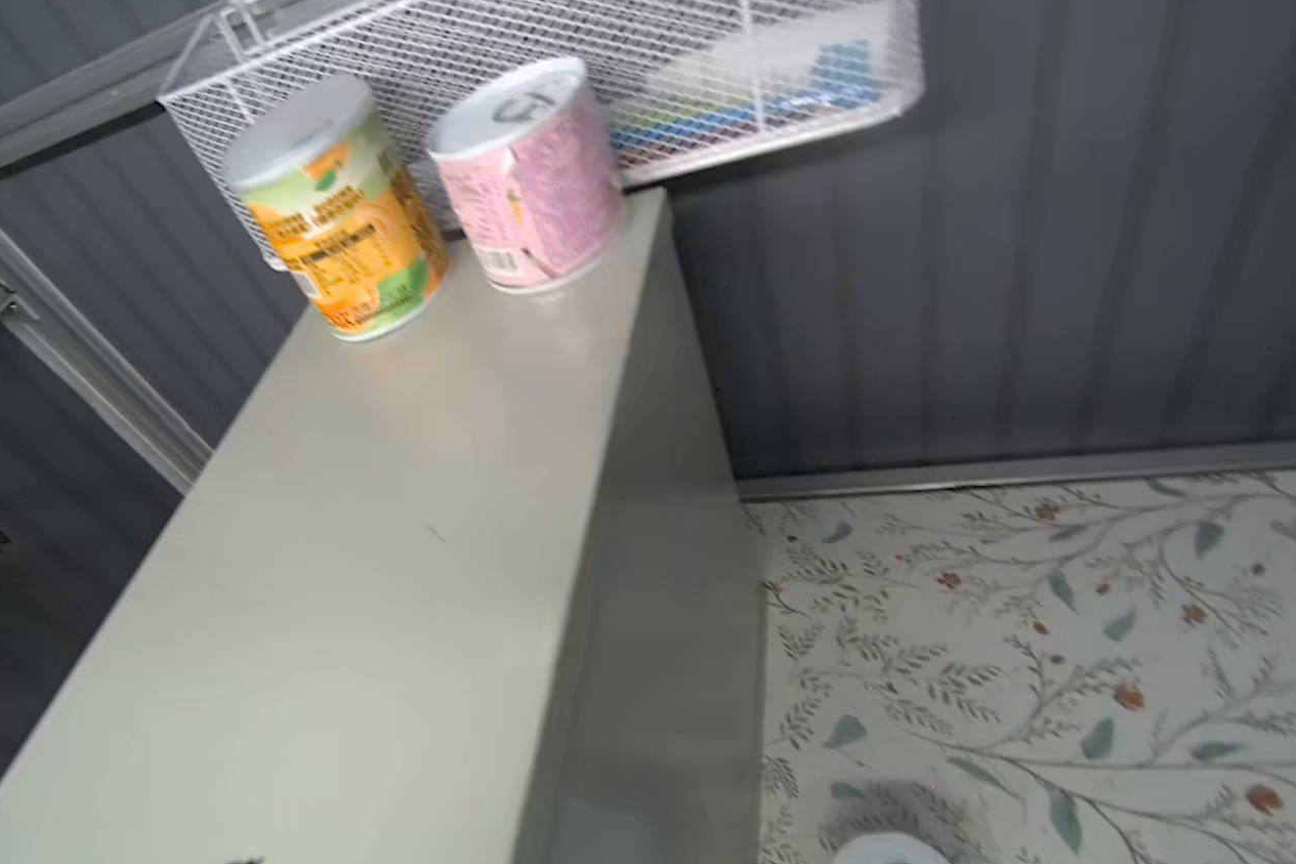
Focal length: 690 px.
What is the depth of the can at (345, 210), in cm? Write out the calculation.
Real size ≈ 7.0 cm
Opposite edges: (278, 256), (406, 170)
Size in pixels = √((406 - 278)² + (256 - 170)²) = 154 px
Depth = focal length × real size / size in pixels = 690 × 7.0 / 154 = 31.4 cm
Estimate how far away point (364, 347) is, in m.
0.347
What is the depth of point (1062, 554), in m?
0.516
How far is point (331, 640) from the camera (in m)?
0.231
